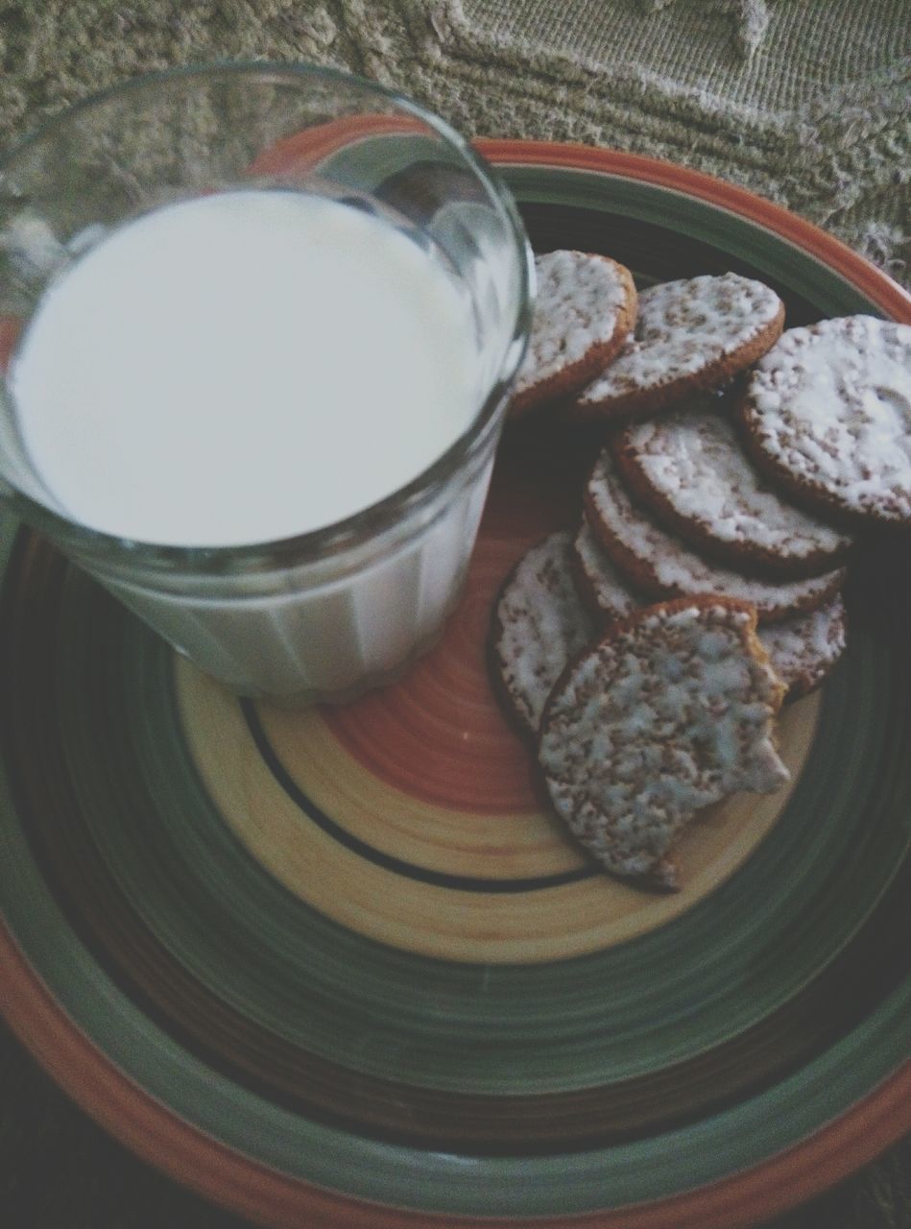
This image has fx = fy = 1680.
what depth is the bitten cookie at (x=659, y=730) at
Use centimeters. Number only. 34.2
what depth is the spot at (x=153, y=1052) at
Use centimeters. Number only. 32.6
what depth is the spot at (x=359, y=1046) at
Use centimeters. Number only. 32.9
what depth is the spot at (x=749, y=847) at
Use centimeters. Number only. 34.4
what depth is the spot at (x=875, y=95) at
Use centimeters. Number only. 45.2
